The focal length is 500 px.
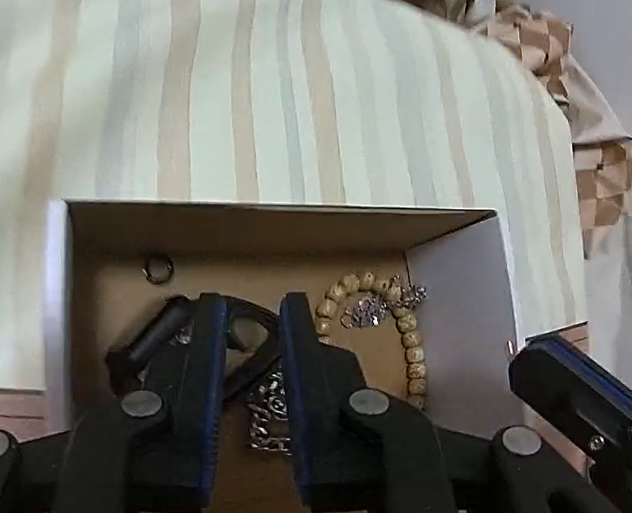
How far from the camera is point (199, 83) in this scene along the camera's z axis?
0.230 meters

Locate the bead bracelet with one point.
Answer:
[406, 341]

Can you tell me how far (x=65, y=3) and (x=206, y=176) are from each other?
11.7cm

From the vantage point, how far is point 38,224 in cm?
18.0

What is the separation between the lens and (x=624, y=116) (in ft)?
2.472

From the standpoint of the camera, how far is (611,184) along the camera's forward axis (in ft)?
2.265

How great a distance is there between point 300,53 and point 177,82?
0.078 m

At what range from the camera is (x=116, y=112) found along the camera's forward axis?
20.1 cm

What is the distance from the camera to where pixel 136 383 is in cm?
16.8

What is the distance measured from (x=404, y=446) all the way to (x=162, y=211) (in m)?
0.108

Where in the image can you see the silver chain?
(268,418)

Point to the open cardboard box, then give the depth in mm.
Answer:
(500, 267), 207 mm

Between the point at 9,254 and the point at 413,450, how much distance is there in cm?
17.3

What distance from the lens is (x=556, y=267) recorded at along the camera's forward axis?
0.323 meters

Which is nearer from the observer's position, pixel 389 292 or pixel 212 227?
pixel 212 227

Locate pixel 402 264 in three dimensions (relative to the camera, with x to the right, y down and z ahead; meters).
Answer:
(0.046, 0.005, 0.261)

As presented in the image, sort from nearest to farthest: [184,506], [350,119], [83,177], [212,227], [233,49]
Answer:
[184,506], [212,227], [83,177], [233,49], [350,119]

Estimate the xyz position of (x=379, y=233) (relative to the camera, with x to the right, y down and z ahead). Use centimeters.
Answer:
(2.7, -0.9, 21.4)

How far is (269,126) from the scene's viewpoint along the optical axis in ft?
0.807

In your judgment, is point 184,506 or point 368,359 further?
point 368,359
